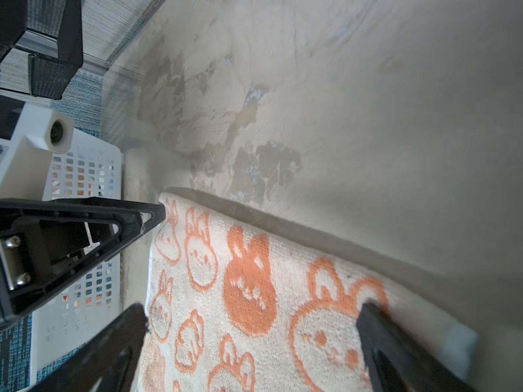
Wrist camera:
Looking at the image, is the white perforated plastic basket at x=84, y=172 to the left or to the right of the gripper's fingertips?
left
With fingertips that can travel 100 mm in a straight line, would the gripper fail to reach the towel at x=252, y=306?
No.
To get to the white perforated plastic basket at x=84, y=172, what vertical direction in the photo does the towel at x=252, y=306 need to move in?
up
